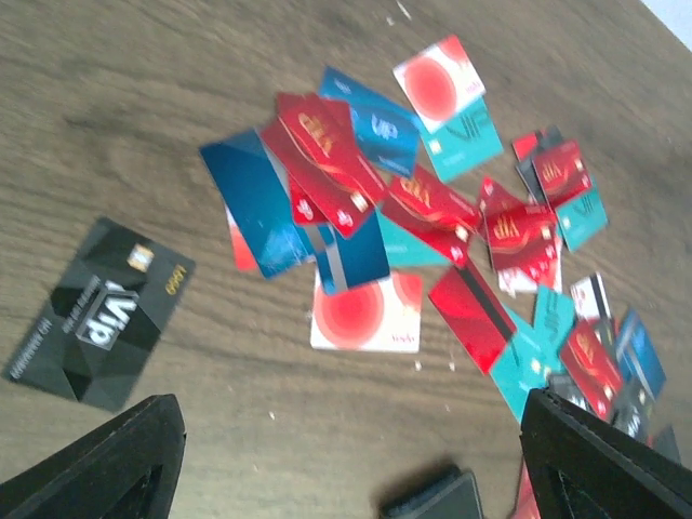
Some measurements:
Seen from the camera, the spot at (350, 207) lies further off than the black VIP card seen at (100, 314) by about 77 millimetres.
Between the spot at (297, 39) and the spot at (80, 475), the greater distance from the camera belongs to the spot at (297, 39).
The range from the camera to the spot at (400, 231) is 307 millimetres.
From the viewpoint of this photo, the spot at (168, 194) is 231 millimetres away.
